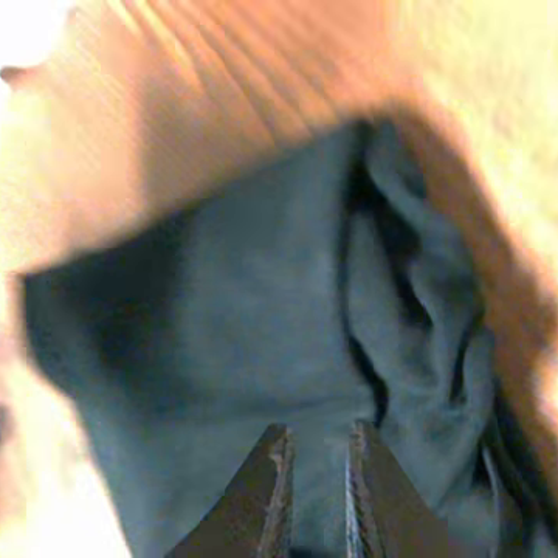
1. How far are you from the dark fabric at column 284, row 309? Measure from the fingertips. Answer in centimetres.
14.4
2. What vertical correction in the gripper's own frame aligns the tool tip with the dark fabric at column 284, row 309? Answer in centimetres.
4.1 down
